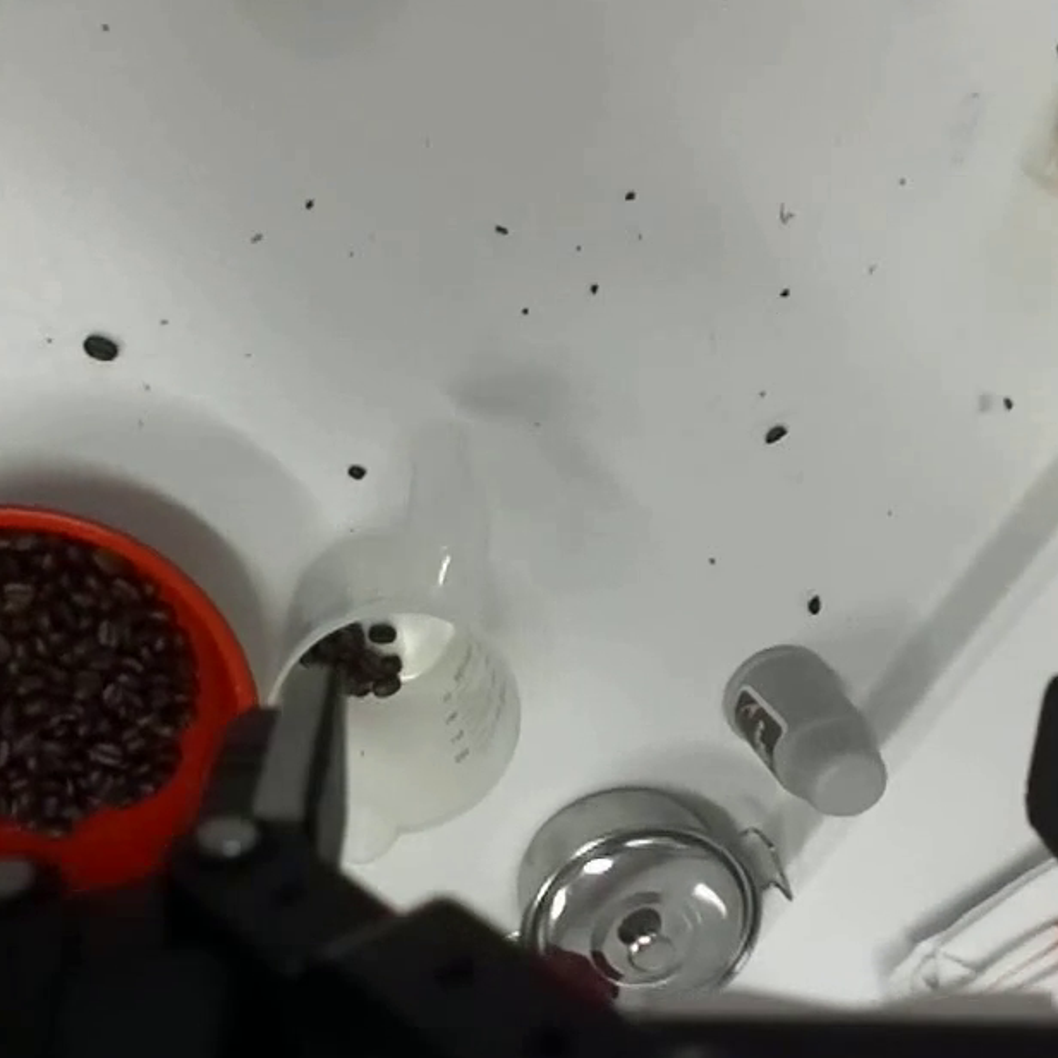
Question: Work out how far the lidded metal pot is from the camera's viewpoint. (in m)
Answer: around 0.492 m

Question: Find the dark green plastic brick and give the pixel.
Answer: not found

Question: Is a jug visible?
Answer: yes

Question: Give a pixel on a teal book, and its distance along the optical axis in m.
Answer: teal book not visible

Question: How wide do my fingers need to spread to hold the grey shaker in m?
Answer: around 0.041 m

